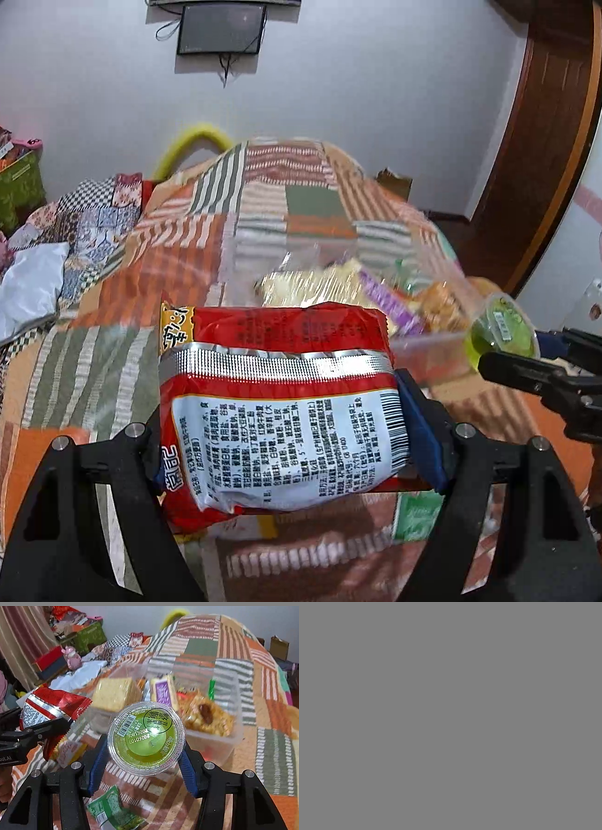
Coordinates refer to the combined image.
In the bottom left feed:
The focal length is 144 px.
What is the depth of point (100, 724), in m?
0.249
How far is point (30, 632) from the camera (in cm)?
118.9
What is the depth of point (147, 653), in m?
0.495
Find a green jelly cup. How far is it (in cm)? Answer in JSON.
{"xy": [146, 737], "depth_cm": 9.9}
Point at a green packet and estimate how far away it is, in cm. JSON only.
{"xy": [112, 815], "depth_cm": 12.6}
